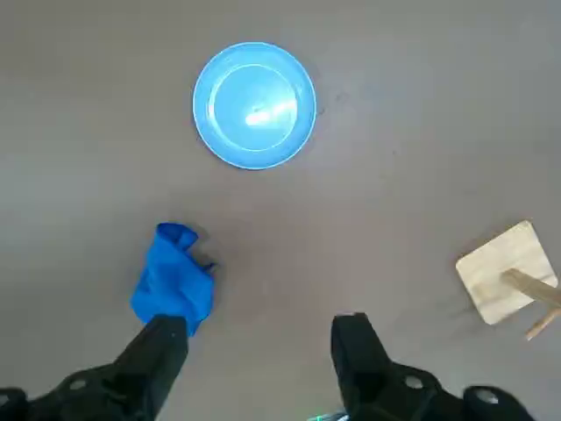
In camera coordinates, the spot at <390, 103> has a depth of 57.9 centimetres.
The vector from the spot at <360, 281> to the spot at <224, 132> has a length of 36.6 centimetres.
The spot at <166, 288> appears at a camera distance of 56.9 centimetres.
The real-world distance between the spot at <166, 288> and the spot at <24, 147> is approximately 33.1 centimetres.
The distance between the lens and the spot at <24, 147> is 55.7 centimetres.
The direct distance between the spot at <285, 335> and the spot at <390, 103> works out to 46.7 centimetres.
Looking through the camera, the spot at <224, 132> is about 56.6 centimetres away.
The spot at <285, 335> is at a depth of 65.3 centimetres.
